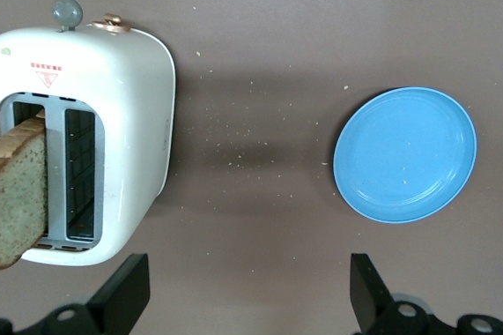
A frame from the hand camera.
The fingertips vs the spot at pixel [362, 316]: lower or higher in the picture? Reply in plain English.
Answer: The fingertips are higher in the picture.
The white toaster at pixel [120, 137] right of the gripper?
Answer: No.
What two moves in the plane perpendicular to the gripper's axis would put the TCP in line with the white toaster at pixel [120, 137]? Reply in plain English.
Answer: To center the white toaster at pixel [120, 137] on the tool axis, the gripper moves 0.121 m to the left and 0.046 m up.
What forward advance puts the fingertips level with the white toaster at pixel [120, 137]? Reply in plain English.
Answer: For the fingertips to be even with the white toaster at pixel [120, 137], the arm must advance 0.133 m.
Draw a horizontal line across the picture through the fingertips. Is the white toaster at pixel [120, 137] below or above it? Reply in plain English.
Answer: The white toaster at pixel [120, 137] appears above the fingertips in the picture.
